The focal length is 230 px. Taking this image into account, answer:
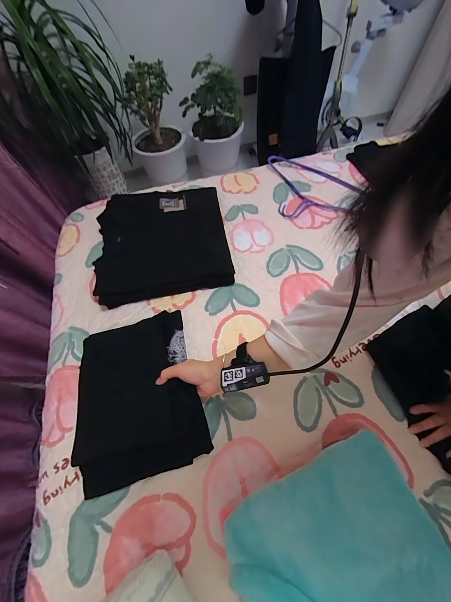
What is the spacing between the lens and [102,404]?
0.41 m

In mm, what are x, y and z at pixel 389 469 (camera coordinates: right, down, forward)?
(245, 251, 348)

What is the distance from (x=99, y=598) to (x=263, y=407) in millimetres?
354

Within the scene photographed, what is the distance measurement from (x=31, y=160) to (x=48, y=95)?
44.9 centimetres

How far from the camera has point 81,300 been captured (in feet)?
1.89

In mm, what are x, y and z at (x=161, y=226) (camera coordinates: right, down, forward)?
(-176, -206, 644)

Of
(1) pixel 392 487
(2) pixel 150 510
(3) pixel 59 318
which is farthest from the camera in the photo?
(3) pixel 59 318

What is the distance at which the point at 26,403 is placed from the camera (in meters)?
0.94

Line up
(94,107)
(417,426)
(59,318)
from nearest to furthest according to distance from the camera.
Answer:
(417,426), (59,318), (94,107)

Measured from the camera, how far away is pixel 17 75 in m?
0.93

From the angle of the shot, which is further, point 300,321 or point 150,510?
point 150,510

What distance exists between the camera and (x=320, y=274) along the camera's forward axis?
1.920ft

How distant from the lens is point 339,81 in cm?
144.1

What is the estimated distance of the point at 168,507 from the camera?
0.38 metres

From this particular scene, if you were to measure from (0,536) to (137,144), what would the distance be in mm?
1667

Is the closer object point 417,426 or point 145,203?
point 417,426

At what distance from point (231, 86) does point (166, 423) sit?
63.34 inches

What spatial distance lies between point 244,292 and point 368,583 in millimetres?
491

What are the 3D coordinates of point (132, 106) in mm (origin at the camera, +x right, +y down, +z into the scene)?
(-412, -860, 1035)

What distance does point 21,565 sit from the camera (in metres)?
0.73

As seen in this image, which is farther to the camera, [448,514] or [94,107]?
[94,107]

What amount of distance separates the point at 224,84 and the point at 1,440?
5.858ft

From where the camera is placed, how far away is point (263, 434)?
425 millimetres
